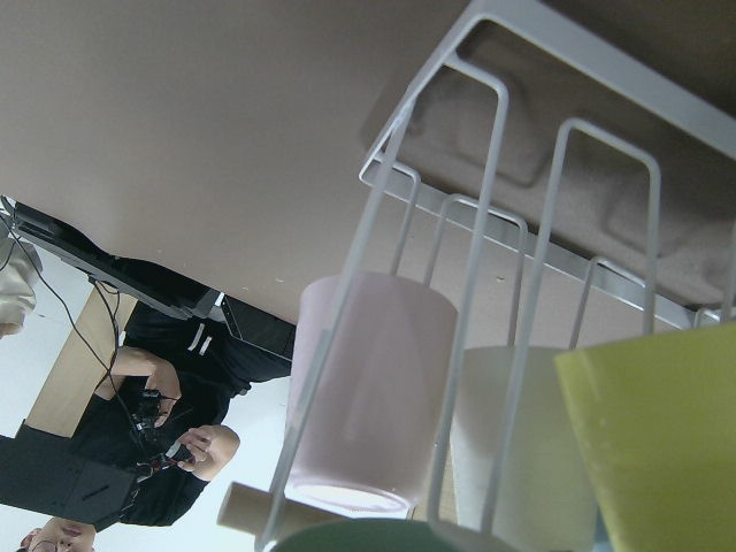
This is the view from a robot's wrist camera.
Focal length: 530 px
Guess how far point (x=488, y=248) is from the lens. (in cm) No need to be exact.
Roughly 34 cm.

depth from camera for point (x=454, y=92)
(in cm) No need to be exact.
It's roughly 22 cm from the lens.

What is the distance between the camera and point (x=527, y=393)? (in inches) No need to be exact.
I'd say 9 in.

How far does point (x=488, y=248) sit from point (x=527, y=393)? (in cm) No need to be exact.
About 13 cm, straight-line.

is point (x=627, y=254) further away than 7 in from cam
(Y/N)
Y

